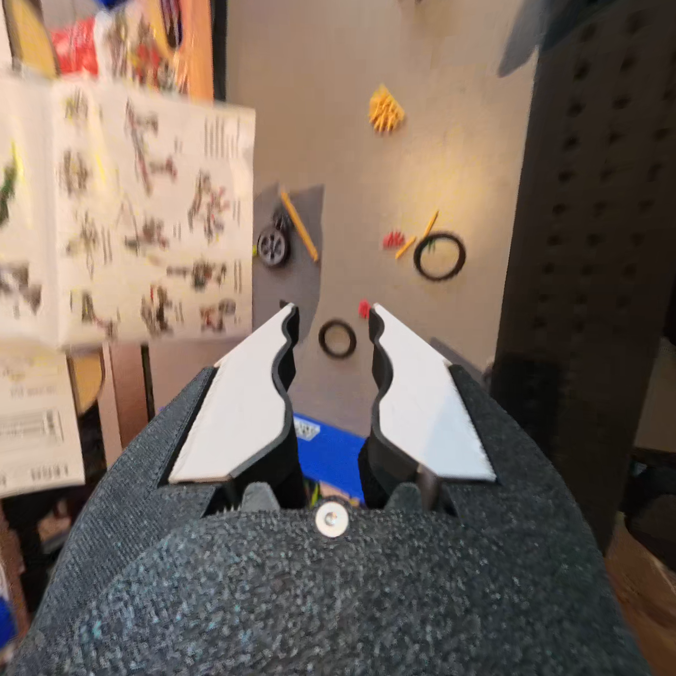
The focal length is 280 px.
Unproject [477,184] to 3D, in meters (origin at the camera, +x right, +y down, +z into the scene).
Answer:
(0.120, -0.132, 0.244)

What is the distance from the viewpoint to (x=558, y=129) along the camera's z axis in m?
0.20

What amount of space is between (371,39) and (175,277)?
0.28 meters

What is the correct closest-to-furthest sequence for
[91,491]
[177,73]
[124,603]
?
1. [124,603]
2. [177,73]
3. [91,491]

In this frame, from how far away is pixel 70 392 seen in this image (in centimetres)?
24.8

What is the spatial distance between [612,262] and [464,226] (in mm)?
107

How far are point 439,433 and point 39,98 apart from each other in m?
0.32

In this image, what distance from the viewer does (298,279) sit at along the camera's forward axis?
1.093 ft

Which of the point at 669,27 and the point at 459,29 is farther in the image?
the point at 459,29

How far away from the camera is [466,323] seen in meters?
0.27

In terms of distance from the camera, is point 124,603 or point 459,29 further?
point 459,29

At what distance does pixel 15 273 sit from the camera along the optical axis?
0.689 feet

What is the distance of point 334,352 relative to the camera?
32.9cm

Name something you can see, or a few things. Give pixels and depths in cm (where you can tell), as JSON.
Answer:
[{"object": "small black ring", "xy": [336, 338]}, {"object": "large black ring", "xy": [439, 256]}, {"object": "black perforated strip", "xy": [592, 219], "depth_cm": 20.0}, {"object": "instruction sheet", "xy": [128, 205], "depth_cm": 20.3}, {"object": "grey bench", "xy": [365, 110], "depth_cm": 27.1}, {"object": "spoked wheel", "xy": [272, 246], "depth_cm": 33.3}]

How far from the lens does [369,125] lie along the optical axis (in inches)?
10.72

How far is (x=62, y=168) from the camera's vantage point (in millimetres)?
197

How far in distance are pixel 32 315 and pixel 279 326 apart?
0.23 m

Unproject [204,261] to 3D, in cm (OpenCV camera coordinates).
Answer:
(-10.3, -5.9, 21.8)
